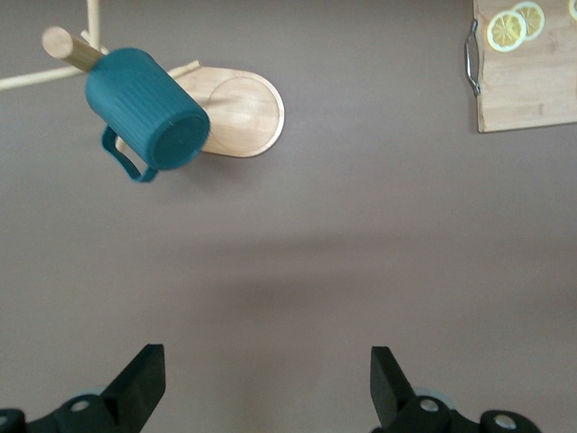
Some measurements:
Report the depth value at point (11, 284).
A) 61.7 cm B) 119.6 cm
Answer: A
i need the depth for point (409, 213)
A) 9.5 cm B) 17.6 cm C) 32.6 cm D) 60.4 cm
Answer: D
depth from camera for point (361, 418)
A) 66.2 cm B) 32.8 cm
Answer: A
